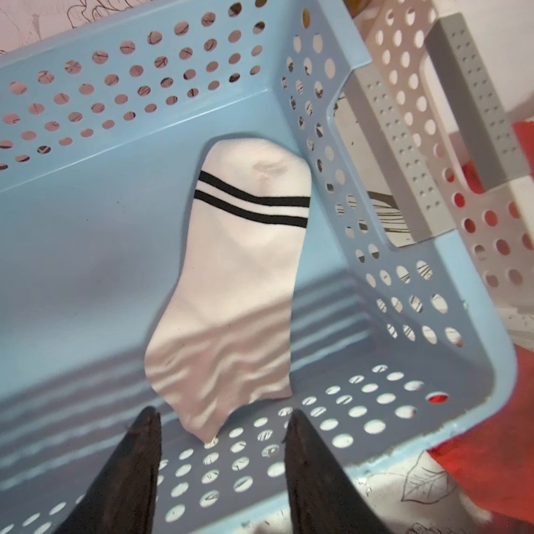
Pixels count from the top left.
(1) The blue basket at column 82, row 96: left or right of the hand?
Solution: left
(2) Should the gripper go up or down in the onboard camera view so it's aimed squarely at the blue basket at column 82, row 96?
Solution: up
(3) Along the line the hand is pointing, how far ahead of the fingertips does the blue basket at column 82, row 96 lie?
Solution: 13.5 centimetres
